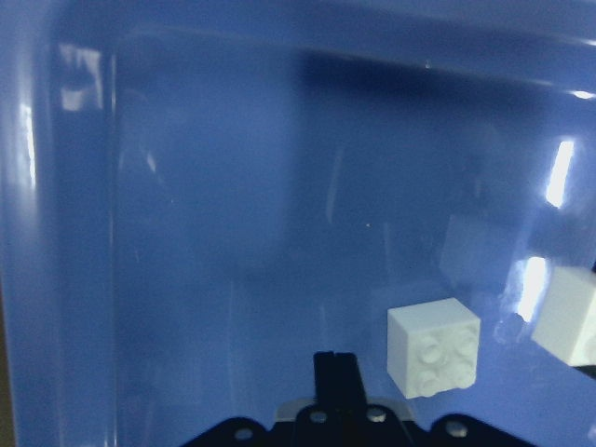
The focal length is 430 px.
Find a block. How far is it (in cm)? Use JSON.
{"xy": [433, 335], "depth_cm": 17.3}
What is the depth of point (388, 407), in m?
0.121
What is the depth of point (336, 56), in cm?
14.8
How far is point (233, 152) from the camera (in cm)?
15.2
